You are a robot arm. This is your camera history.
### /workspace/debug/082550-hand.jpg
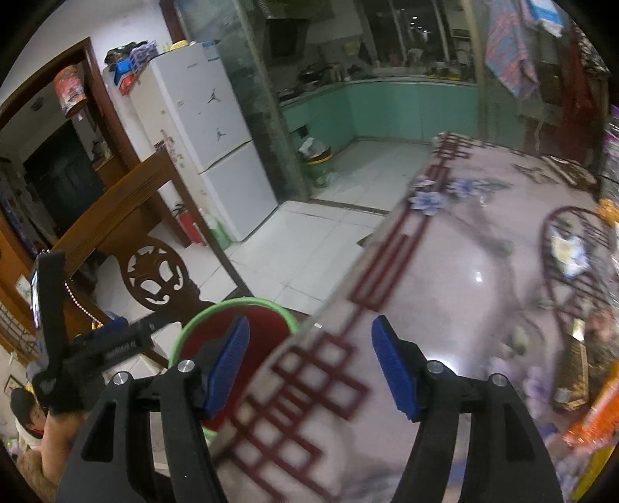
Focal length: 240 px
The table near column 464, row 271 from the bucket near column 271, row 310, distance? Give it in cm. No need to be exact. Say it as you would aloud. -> twenty-nine centimetres
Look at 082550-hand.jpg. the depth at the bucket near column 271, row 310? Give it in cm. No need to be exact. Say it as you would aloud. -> thirty-eight centimetres
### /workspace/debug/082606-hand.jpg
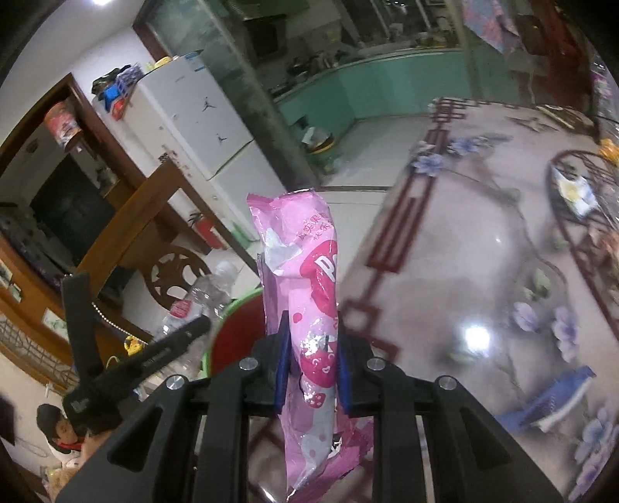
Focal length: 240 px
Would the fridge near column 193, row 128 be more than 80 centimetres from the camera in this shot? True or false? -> true
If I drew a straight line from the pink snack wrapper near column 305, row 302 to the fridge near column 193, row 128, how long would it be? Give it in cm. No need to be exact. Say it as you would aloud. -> one hundred fifty-one centimetres
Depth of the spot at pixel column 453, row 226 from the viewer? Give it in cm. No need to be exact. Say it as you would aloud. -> twenty-four centimetres
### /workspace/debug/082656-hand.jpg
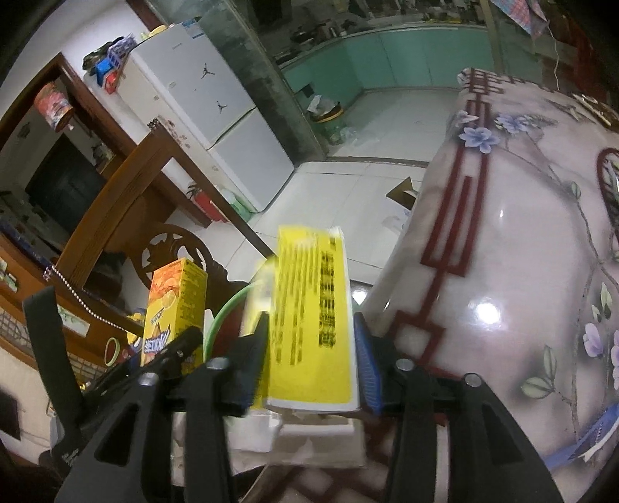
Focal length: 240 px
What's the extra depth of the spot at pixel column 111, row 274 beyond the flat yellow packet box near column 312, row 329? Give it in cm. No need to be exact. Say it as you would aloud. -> two hundred fourteen centimetres
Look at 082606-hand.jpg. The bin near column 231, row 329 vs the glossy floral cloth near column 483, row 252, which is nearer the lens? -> the glossy floral cloth
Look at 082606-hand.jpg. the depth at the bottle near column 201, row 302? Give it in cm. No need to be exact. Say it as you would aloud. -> twenty-four centimetres
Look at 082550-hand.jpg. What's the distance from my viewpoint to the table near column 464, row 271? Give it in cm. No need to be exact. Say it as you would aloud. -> twenty-four centimetres
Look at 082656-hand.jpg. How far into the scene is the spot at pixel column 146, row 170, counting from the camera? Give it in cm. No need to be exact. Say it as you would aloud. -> thirty-eight centimetres
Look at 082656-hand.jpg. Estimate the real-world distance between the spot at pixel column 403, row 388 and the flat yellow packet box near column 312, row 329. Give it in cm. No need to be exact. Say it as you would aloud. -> five centimetres
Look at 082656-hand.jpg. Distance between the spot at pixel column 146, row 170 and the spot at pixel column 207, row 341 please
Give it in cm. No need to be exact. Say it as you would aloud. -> thirty-seven centimetres
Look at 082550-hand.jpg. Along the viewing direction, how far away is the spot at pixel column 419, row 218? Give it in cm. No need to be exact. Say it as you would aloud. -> thirty-two centimetres
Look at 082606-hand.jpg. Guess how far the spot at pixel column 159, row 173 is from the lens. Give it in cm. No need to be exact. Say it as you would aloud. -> forty-seven centimetres
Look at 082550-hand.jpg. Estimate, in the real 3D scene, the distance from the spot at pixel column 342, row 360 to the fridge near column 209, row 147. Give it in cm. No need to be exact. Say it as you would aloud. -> one hundred forty-eight centimetres
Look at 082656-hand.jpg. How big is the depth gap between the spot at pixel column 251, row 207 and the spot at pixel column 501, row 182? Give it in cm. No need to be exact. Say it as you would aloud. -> one hundred forty-four centimetres
